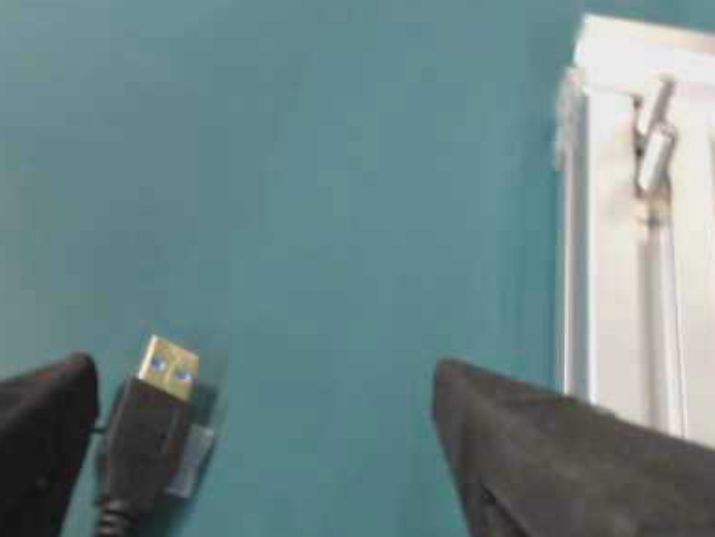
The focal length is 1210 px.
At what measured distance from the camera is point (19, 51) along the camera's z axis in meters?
0.319

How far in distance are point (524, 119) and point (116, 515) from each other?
156 millimetres

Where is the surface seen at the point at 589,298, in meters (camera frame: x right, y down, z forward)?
(0.048, 0.006, 0.255)

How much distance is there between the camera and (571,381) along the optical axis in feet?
0.838

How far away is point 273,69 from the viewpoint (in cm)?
32.4

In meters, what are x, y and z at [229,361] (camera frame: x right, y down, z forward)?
(-0.028, 0.020, 0.260)

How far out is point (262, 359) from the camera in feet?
0.858

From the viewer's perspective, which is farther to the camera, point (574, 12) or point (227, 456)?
point (574, 12)

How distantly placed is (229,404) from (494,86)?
4.91 inches

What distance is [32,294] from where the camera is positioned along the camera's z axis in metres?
0.266

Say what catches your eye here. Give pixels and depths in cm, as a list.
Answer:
- dark rectangular plug (151, 415): 23.5 cm

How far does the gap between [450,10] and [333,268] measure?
0.103 metres

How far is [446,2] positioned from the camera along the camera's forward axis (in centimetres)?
34.9

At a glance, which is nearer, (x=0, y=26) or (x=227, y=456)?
(x=227, y=456)

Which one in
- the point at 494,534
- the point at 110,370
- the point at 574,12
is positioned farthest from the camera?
the point at 574,12

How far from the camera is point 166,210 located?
287 millimetres

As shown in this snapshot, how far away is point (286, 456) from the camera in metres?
0.247

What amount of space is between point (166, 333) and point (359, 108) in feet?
0.291
